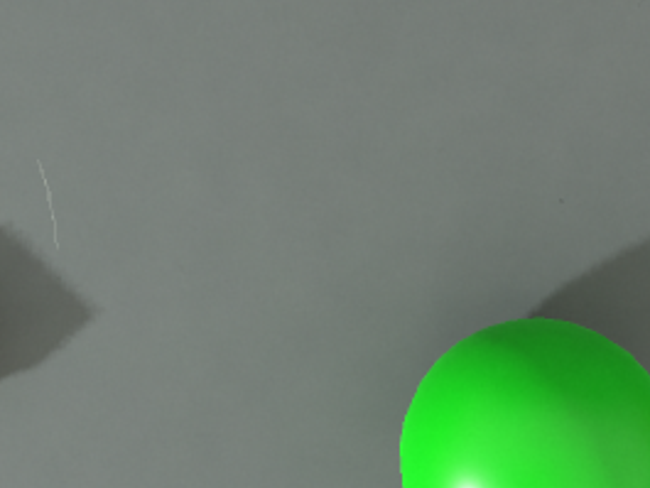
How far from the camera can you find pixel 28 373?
0.959 ft

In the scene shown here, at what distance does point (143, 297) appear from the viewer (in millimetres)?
285

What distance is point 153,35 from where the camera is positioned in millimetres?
264

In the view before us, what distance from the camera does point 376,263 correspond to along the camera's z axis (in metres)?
0.28

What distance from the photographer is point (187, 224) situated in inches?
10.97

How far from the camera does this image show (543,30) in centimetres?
26.2

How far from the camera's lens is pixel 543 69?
26.5 cm
